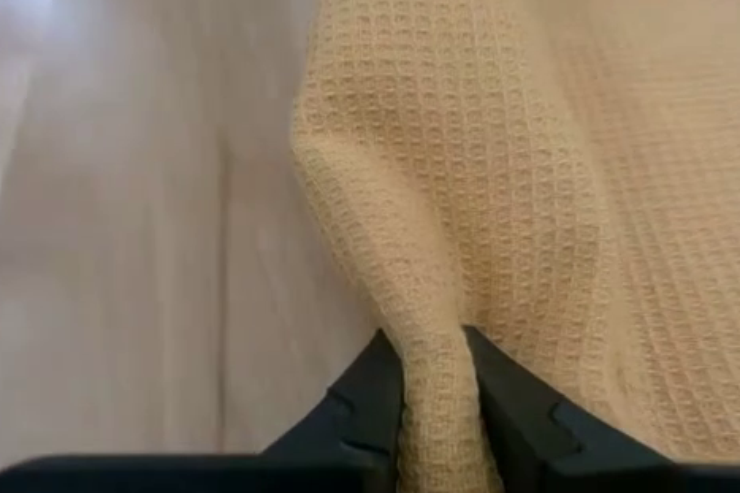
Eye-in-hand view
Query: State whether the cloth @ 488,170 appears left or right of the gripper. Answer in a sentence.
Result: Relative to my fingers, the cloth @ 488,170 is on my right.
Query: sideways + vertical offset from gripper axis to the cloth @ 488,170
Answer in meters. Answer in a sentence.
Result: To center the cloth @ 488,170 on the tool axis, the gripper moves 0.012 meters right and 0.035 meters up.
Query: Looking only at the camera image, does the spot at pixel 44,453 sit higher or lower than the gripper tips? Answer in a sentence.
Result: In the camera image, the spot at pixel 44,453 appears lower than the gripper tips.
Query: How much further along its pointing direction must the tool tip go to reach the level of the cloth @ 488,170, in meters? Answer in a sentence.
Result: Along where the gripper points, the separation between its tips and the cloth @ 488,170 is 0.012 meters.
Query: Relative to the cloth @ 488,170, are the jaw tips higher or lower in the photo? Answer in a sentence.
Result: The jaw tips are lower in the photo.
